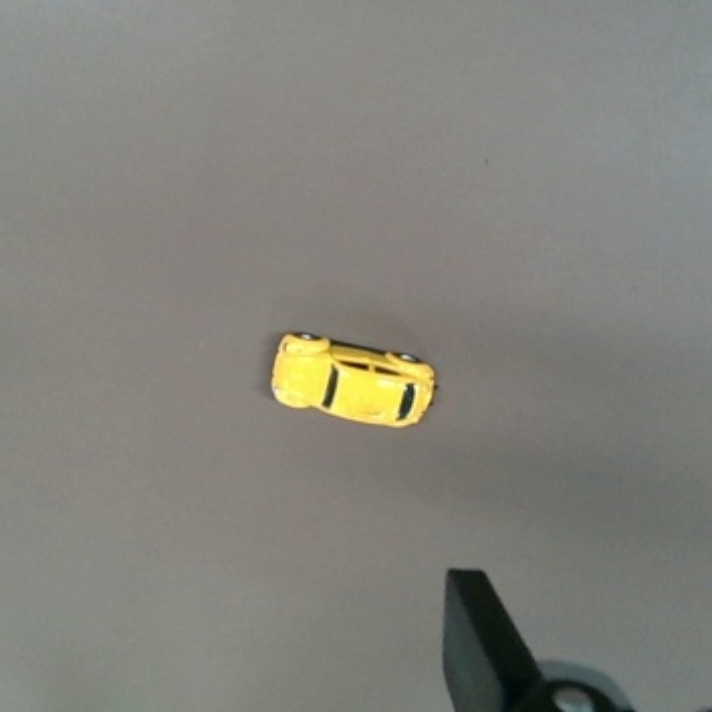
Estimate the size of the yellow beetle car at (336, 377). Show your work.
Physical size ~ 10.4 cm
Edges: (275, 365), (431, 398)
Size in the image = sqrt((431 - 275)**2 + (398 - 365)**2) = 159 px
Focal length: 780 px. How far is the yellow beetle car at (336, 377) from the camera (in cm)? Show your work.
Distance from the camera = focal length * physical size / size in the image = 780 * 10.4 / 159 = 51.0 cm
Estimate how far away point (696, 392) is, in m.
0.52
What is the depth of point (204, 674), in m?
0.59
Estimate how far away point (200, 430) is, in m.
0.54
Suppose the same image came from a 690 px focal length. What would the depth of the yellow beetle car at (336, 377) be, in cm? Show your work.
Distance from the camera = focal length * physical size / size in the image = 690 * 10.4 / 159 = 45.1 cm
